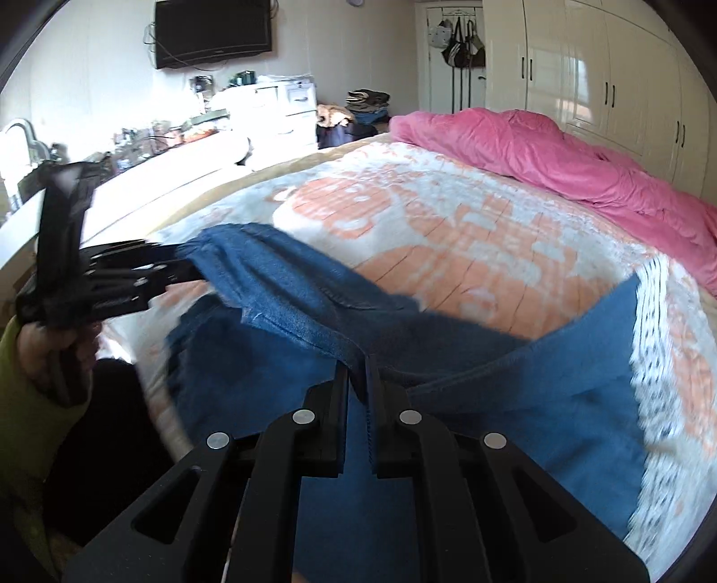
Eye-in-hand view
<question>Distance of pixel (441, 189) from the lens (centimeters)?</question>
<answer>About 51.0 cm.</answer>
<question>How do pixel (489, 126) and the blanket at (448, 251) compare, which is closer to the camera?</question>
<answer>I'd say the blanket at (448, 251).</answer>
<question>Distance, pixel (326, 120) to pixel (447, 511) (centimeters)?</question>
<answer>Just about 185.6 cm.</answer>
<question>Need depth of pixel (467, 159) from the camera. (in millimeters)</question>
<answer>687 mm, roughly.</answer>
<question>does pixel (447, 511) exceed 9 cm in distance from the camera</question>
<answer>no</answer>
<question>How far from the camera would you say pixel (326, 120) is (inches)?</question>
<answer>I'd say 58.2 in.</answer>
